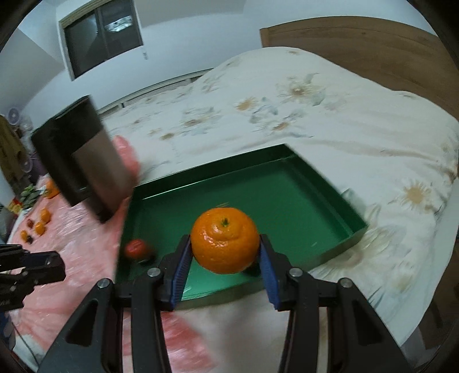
If an ultrasonic sensor beside the lens pinged both, which echo would return last: the softer orange at pixel (225, 238) or the kettle?
the kettle
Looking from the bottom of the picture upward, is the kettle seen earlier than the softer orange at pixel (225, 238)?
no
Scanning the photo from top to bottom, which of the kettle or the softer orange at pixel (225, 238) would you reach first?
the kettle
Which direction, left or right, would a camera pan that heads toward the kettle?
left
